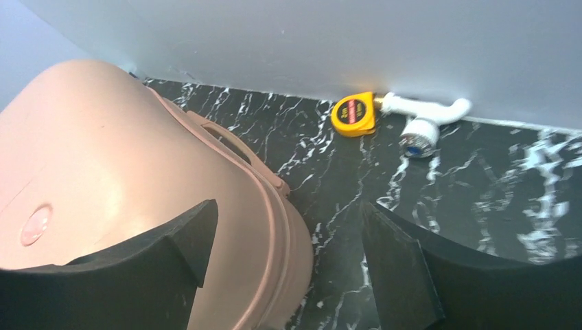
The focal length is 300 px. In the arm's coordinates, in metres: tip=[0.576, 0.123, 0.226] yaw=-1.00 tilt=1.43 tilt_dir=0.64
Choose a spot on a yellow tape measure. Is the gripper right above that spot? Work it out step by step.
Yellow tape measure: pixel (354, 109)
Spot straight below the gripper: (373, 277)
Gap right in the image ≈ 0.013 m (as if seen from straight overhead; perspective puts the point's pixel left of the landing spot)
Gap up in the image ≈ 0.205 m
Image right, in the arm's axes = (cos(yaw), sin(yaw)) = (cos(-1.00), sin(-1.00)) = (0.540, -0.841)
Image up, in the arm's axes = (-sin(yaw), cos(yaw)) = (0.841, 0.540)
Move = gap right * image right + gap up * image up = 0.013 * (0.540, -0.841) + 0.205 * (0.841, 0.540) = (0.179, 0.100) m
Target = tip + move = (0.576, 0.123) + (0.179, 0.100) = (0.755, 0.223) m
Length of the move = sqrt(0.179^2 + 0.100^2) = 0.205 m
Lined up (within 0.02 m)? 0.205 >= 0.02, so no
